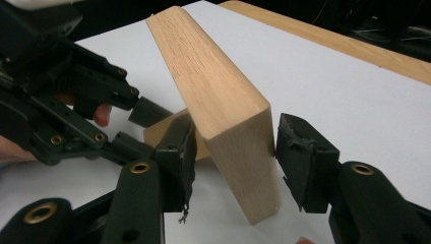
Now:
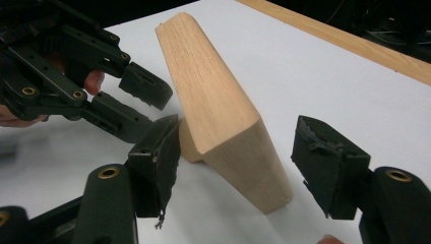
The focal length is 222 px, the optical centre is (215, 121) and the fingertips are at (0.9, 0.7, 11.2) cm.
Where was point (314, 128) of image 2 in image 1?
[293, 125]
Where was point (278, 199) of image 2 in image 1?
[267, 207]
